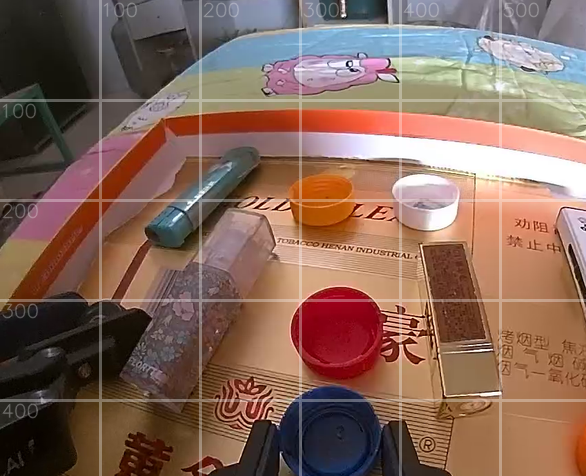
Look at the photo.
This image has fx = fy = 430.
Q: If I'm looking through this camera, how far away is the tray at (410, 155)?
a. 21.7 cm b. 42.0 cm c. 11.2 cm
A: a
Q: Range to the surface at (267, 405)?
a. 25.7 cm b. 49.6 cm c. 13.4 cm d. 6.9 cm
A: c
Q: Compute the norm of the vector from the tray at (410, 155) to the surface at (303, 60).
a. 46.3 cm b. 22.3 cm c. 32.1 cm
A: b
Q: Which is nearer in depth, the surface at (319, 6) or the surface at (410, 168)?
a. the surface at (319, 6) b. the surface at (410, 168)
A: b
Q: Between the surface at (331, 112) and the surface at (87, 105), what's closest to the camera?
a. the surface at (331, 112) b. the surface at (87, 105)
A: a
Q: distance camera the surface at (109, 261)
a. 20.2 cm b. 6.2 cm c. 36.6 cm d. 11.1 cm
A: a
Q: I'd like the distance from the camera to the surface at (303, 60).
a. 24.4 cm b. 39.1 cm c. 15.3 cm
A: b
